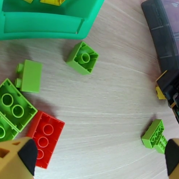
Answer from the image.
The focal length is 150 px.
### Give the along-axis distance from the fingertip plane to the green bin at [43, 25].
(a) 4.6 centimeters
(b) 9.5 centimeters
b

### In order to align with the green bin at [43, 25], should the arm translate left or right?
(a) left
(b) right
a

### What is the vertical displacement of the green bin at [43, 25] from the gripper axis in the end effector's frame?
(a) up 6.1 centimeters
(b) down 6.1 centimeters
a

